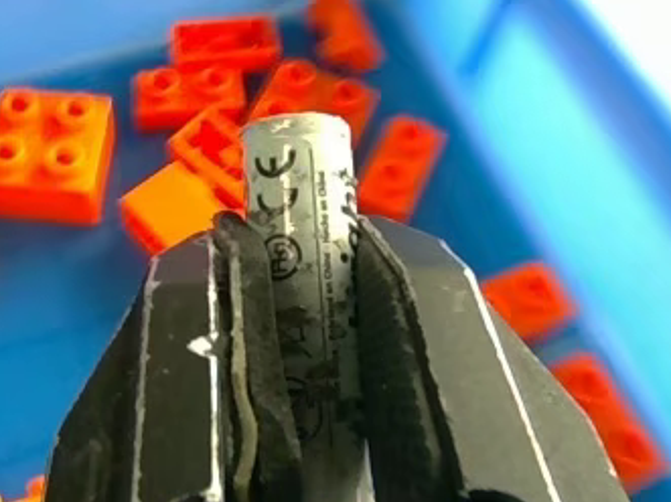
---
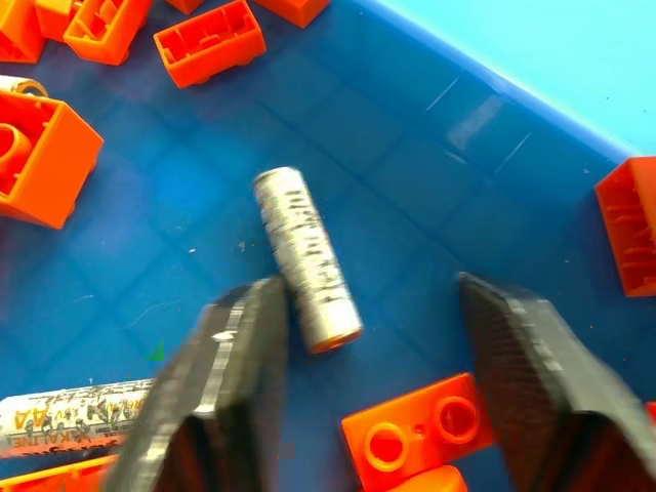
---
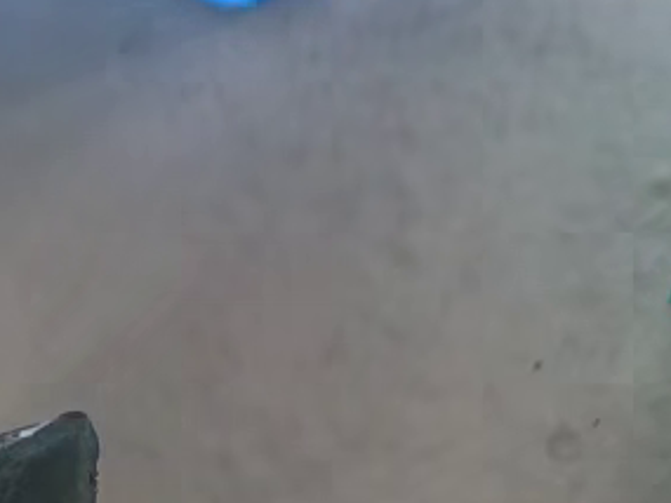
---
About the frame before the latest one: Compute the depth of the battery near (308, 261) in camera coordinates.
9.7 centimeters.

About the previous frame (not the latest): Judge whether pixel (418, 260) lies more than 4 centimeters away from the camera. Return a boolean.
True

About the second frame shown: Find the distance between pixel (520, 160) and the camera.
10.8 centimeters.

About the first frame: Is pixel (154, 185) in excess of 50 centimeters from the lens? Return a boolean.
False

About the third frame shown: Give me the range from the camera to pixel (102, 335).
14.2 centimeters.

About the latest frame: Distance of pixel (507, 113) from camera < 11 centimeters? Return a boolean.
False

